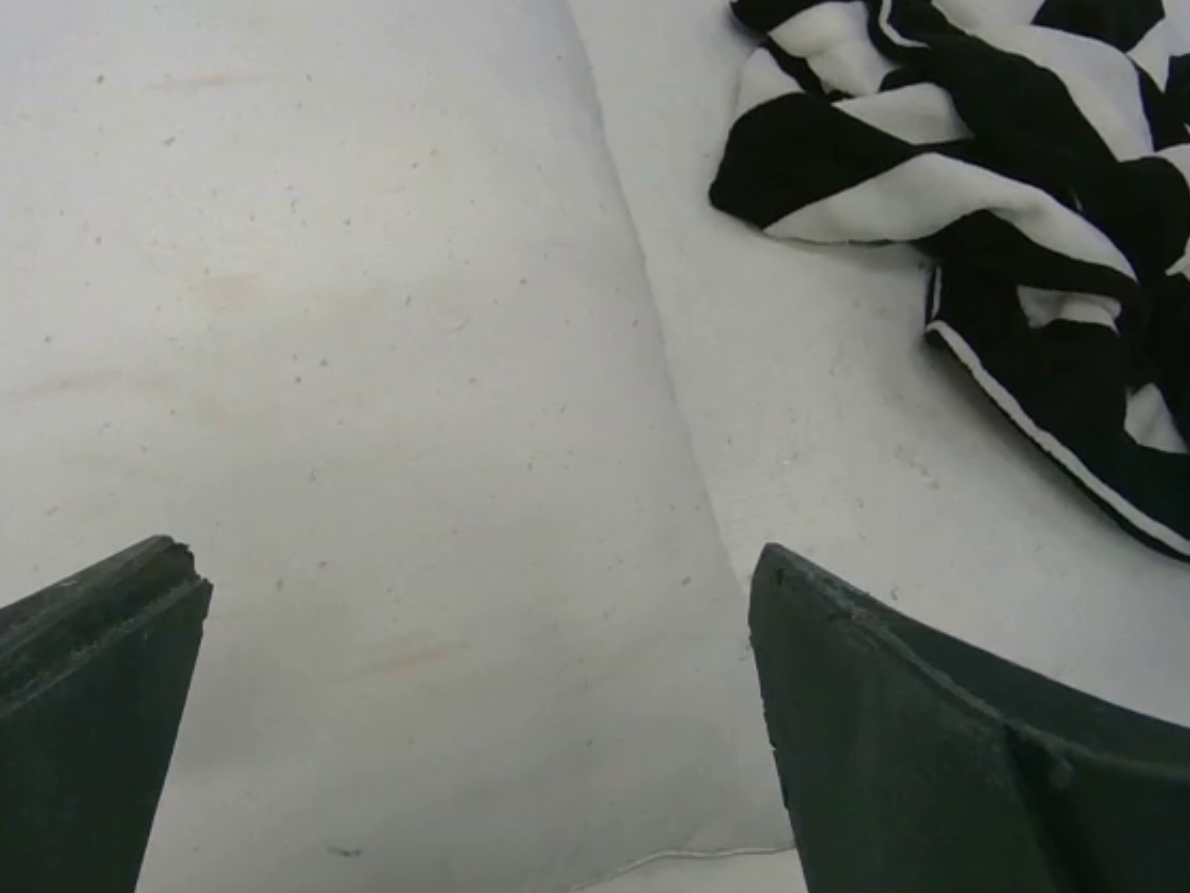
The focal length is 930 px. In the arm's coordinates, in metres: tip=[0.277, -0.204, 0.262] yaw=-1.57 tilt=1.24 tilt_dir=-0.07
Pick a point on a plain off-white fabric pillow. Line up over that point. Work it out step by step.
Plain off-white fabric pillow: pixel (325, 368)
Where the gripper would land: (414, 635)
Offset right in the image ≈ -0.026 m
Offset up in the image ≈ 0.063 m
Image right, in the arm's axes = (cos(yaw), sin(yaw)) = (cos(-1.57), sin(-1.57)) = (0.001, -1.000)
Image up, in the arm's axes = (-sin(yaw), cos(yaw)) = (1.000, 0.001)
Move = offset right × image right + offset up × image up = -0.026 × (0.001, -1.000) + 0.063 × (1.000, 0.001) = (0.063, 0.026) m
Goal = tip + move = (0.277, -0.204) + (0.063, 0.026) = (0.340, -0.178) m
Distance to move = √(0.063² + 0.026²) = 0.068 m
Lined up to begin with (within 0.02 m)? 0.068 ≥ 0.02, so no
